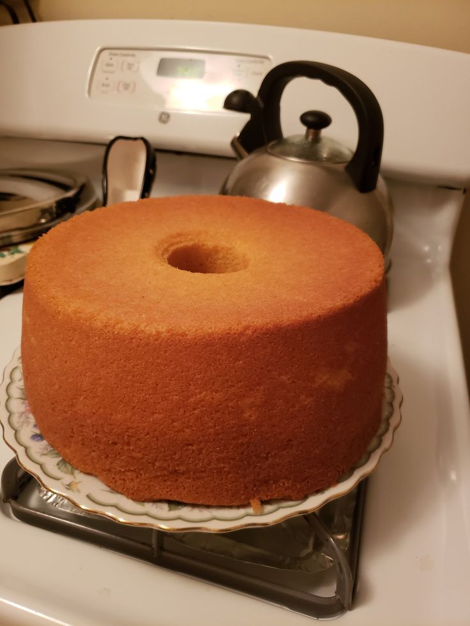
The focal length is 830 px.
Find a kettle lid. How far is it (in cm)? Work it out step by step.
Location: (311, 143)
Endpoints: (269, 143), (352, 152)
Size in pixels = √((352 − 269)² + (152 − 143)²) = 83 px
Real size ≈ 9.1 cm
Distance from the camera = focal length × real size ÷ size in pixels = 830 × 9.1 ÷ 83 = 91.0 cm
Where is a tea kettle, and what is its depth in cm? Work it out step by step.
Location: (312, 153)
Endpoints: (237, 90), (391, 218)
Size in pixels = √((391 − 237)² + (218 − 90)²) = 200 px
Real size ≈ 21.4 cm
Distance from the camera = focal length × real size ÷ size in pixels = 830 × 21.4 ÷ 200 = 88.8 cm
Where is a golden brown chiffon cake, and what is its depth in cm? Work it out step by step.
Location: (205, 346)
Endpoints: (24, 334), (384, 359)
Size in pixels = √((384 − 24)² + (359 − 334)²) = 361 px
Real size ≈ 27.8 cm
Distance from the camera = focal length × real size ÷ size in pixels = 830 × 27.8 ÷ 361 = 63.9 cm
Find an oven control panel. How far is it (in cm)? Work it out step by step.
Location: (174, 77)
Endpoints: (89, 78), (268, 71)
Size in pixels = √((268 − 89)² + (78 − 71)²) = 179 px
Real size ≈ 21.5 cm
Distance from the camera = focal length × real size ÷ size in pixels = 830 × 21.5 ÷ 179 = 99.7 cm
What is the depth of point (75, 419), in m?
0.64
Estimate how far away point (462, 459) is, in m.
0.71
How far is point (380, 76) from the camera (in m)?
0.94
